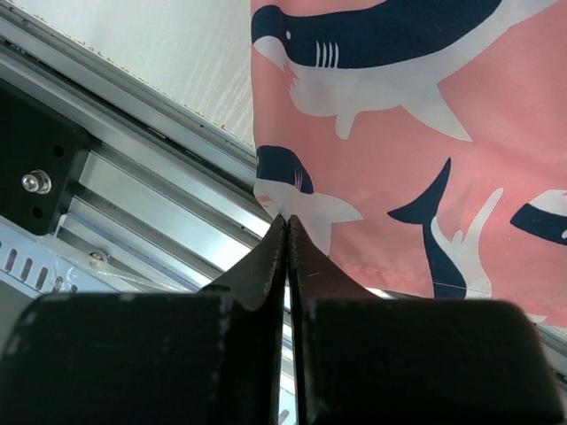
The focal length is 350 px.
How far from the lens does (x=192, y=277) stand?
216 mm

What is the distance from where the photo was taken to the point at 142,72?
0.197 meters

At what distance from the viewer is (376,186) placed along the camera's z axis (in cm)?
18.4

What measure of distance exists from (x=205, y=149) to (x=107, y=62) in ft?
0.247

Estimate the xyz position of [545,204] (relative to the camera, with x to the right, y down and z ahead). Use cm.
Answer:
(13.3, -0.4, 17.6)

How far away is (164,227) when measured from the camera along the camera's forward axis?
0.212 metres

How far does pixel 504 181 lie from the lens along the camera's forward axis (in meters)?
0.176

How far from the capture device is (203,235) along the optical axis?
21.0 centimetres

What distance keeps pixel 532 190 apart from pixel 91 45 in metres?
0.253

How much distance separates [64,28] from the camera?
0.656 feet

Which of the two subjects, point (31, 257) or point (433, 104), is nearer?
point (433, 104)

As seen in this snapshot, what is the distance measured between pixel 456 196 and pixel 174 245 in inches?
6.44

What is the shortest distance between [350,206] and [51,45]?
0.196 m

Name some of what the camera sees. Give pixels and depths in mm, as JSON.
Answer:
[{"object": "aluminium rail", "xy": [159, 204], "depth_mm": 210}]

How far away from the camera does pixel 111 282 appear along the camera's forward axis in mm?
225

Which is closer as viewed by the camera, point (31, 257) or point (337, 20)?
point (337, 20)

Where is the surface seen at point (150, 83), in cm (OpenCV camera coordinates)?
(-7.7, -7.4, 19.8)
